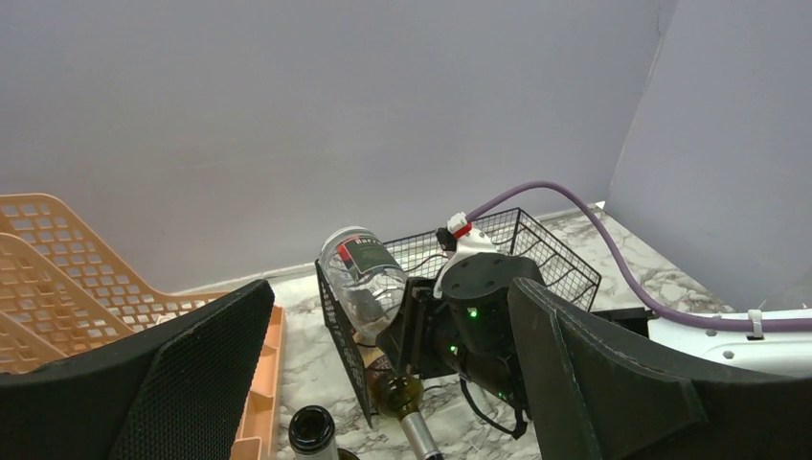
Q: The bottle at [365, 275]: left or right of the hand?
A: Left, no doubt.
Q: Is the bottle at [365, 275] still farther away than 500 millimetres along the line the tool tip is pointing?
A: No.
